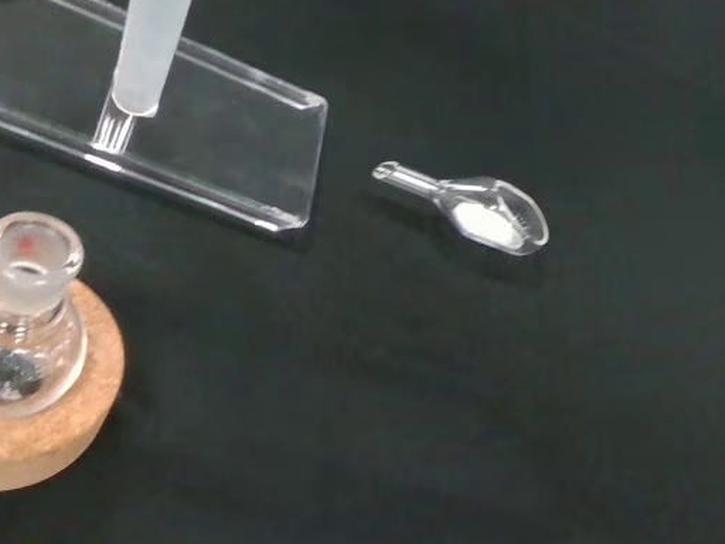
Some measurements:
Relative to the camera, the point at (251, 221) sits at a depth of 0.415 m.
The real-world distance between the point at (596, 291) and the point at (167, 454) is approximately 0.279 m.
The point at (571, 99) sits 0.611 m from the camera.
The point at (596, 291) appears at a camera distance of 0.507 m.
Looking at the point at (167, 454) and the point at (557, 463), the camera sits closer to the point at (167, 454).
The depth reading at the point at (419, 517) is 0.369 m.
